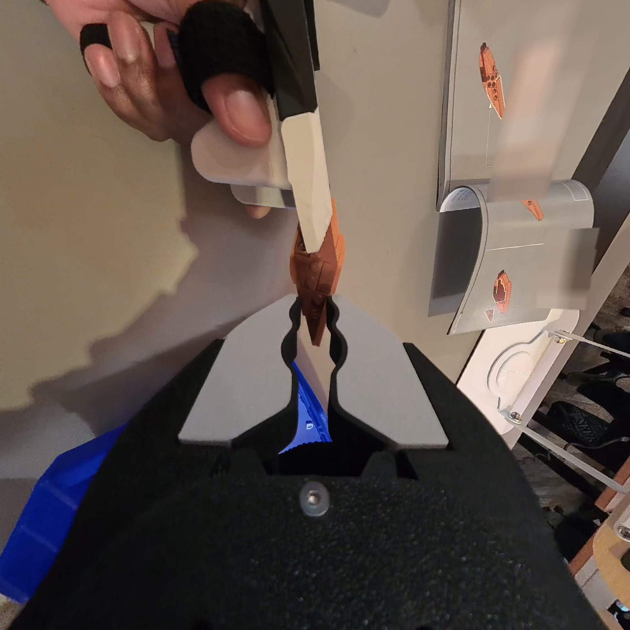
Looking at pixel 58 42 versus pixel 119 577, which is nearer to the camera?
pixel 119 577

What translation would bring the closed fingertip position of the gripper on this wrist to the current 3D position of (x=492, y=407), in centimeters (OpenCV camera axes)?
(26.8, 14.7, 25.3)

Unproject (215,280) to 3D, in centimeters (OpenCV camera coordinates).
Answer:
(-8.7, -3.0, 22.9)

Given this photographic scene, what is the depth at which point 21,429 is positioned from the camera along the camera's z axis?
22.3 centimetres

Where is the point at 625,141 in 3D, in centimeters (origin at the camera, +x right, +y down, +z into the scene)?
(35.8, -20.0, 30.5)

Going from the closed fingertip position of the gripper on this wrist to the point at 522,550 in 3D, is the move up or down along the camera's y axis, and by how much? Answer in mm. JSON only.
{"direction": "down", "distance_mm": 51}

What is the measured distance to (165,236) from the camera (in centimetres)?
20.7

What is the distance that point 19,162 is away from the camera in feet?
0.559

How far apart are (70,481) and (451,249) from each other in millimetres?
395

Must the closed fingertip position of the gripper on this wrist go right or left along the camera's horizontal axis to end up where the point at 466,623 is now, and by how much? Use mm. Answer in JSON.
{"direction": "right", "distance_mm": 22}

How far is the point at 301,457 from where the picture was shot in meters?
0.303

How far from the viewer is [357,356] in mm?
89

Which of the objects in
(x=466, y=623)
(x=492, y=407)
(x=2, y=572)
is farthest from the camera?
(x=492, y=407)

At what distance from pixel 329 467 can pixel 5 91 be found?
15.08 inches

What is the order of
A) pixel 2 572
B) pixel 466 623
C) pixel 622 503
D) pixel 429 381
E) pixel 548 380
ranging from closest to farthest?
pixel 466 623 → pixel 429 381 → pixel 2 572 → pixel 622 503 → pixel 548 380

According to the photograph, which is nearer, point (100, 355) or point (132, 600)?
point (132, 600)

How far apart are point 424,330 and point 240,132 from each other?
0.920 ft

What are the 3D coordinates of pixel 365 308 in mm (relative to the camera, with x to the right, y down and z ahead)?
(53, -6, 282)

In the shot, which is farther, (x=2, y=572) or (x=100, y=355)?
(x=100, y=355)

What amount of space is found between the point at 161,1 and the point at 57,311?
20.8 centimetres

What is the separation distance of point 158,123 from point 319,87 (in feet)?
0.425

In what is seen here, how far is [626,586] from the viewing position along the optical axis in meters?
0.278

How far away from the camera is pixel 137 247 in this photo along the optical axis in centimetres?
20.5

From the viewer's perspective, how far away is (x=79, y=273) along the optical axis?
19.9cm

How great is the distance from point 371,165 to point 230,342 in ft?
0.708

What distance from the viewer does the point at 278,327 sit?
10.2 centimetres

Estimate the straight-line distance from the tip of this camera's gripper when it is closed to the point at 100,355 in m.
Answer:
0.201
